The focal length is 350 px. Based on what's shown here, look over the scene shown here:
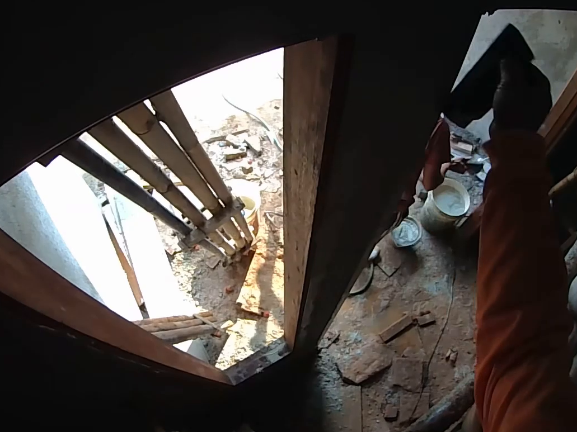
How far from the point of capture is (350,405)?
191.7 cm

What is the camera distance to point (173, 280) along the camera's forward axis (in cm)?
230.4

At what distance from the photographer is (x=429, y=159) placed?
1.350 meters

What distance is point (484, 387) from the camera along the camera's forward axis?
0.809 ft

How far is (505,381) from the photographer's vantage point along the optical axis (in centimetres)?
22.3

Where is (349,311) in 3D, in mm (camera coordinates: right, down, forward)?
(411, 644, 2234)

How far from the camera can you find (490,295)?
0.283 meters

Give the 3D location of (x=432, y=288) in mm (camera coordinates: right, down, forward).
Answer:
(1052, 518, 2316)

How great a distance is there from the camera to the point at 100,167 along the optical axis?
617 mm

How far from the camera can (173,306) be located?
7.242 feet

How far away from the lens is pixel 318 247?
535mm

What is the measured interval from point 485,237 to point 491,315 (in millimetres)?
81

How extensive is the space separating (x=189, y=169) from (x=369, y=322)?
1.717 meters

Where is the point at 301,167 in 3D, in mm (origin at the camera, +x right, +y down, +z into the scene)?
(16, -58, 412)
